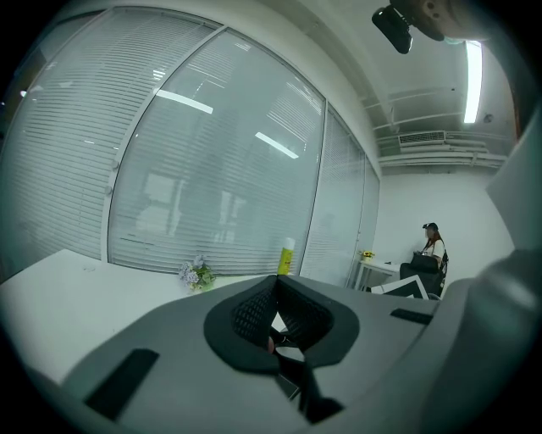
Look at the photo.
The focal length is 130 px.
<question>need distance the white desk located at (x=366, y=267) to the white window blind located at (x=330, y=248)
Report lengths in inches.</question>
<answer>44.5 inches</answer>
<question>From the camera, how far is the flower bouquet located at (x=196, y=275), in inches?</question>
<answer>15.6 inches</answer>
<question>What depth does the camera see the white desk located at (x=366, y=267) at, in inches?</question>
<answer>63.5 inches</answer>
